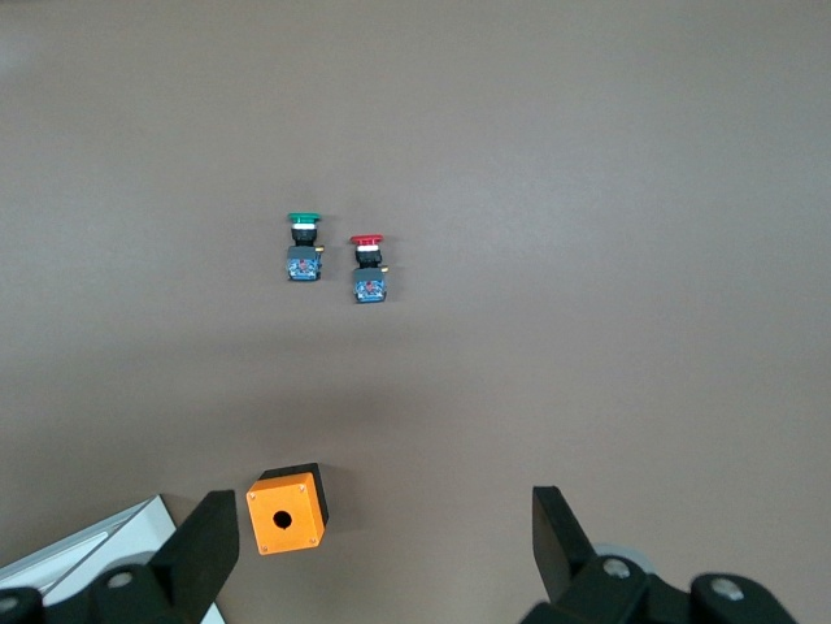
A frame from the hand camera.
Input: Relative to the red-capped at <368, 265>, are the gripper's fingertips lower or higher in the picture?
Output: lower
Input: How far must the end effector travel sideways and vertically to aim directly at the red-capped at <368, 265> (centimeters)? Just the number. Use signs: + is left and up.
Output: 4, 7
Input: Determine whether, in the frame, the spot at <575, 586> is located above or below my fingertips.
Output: below
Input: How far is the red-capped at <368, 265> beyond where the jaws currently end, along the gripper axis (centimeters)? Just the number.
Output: 44
